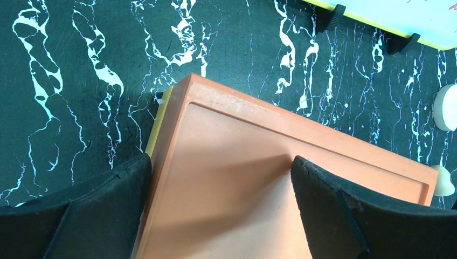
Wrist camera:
The black foot clip seen at column 329, row 17 is positioned to the gripper's right.
Distance from the claw tips to the orange box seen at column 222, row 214 is estimated at 3.3 cm.
The black foot clip seen at column 329, row 17 appears at a camera distance of 30.0 cm.
